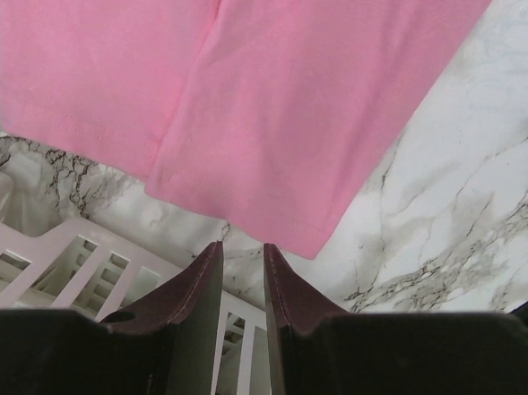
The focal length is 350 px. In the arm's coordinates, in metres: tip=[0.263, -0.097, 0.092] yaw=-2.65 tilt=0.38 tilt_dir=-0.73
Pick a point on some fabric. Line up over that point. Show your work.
Fabric: pixel (254, 103)
Going straight down, the gripper lands at: (265, 173)
Gap right in the picture ≈ -0.006 m
Gap up in the picture ≈ 0.044 m
Picture right, in the arm's axes = (cos(yaw), sin(yaw)) = (cos(-2.65), sin(-2.65)) = (-0.882, -0.472)
Picture up, in the arm's axes = (-sin(yaw), cos(yaw)) = (0.472, -0.882)
Move = gap right · picture right + gap up · picture up = -0.006 · (-0.882, -0.472) + 0.044 · (0.472, -0.882) = (0.026, -0.036) m
Target = tip + move = (0.263, -0.097) + (0.026, -0.036) = (0.289, -0.133) m
Length of the move = √(0.026² + (-0.036)²) = 0.044 m
Lined up to begin with (within 0.02 m)? 0.044 ≥ 0.02, so no
